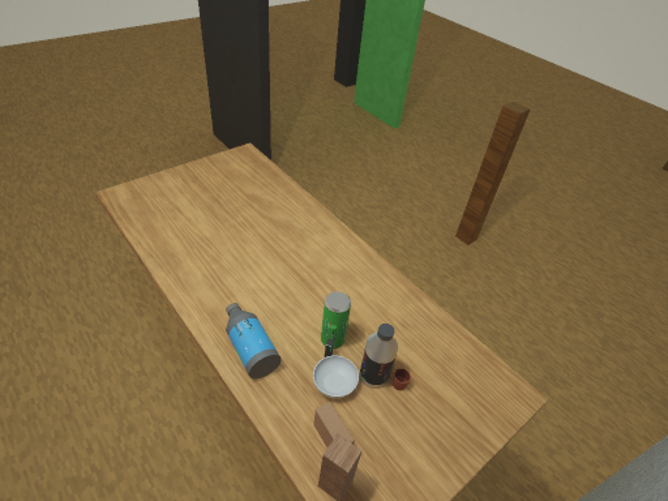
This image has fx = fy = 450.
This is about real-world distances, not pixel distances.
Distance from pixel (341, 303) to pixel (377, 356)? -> 126 millimeters.
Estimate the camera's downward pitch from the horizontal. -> 44 degrees.
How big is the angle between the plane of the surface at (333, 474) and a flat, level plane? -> 90 degrees.
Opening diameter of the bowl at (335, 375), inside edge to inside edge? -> 87 millimeters.
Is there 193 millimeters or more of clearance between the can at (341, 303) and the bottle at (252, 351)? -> No.
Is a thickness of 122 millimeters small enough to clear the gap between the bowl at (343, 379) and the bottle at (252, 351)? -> No.
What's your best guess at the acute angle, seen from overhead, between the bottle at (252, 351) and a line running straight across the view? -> 59 degrees.
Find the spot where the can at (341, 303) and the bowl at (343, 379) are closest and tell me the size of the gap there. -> 33 millimeters.
